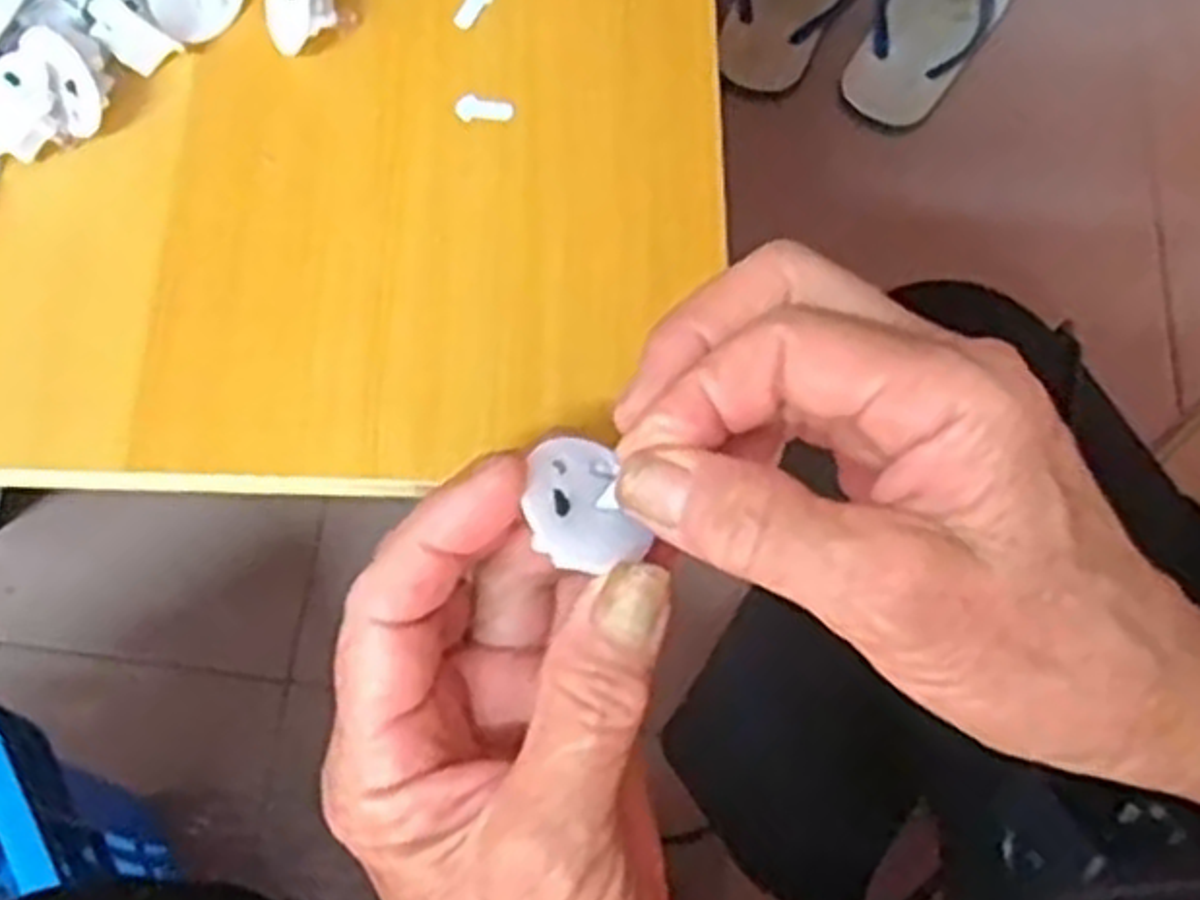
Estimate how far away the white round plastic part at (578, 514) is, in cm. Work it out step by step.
Edges: (588, 439), (588, 576)
True size ≈ 3.0 cm
Size in pixels = 576 − 439 = 137 px
Focal length ≈ 1240 px
Distance = focal length × true size ÷ size in pixels = 1240 × 3.0 ÷ 137 = 27.2 cm
